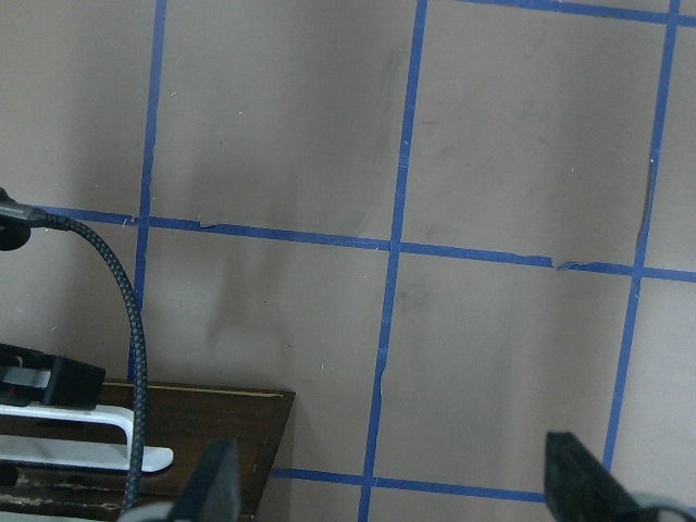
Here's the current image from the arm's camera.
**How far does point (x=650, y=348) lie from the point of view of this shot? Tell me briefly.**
It's about 497 millimetres away.

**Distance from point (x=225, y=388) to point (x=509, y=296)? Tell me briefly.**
My estimate is 293 millimetres.

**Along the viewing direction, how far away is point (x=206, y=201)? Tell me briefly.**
About 488 millimetres from the camera.

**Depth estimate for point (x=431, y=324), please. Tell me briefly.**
About 496 millimetres from the camera.

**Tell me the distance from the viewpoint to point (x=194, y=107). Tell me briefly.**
Roughly 481 millimetres from the viewpoint.

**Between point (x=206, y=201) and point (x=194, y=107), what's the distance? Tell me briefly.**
About 90 millimetres, straight-line.

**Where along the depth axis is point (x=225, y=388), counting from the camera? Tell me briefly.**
Roughly 498 millimetres from the viewpoint.

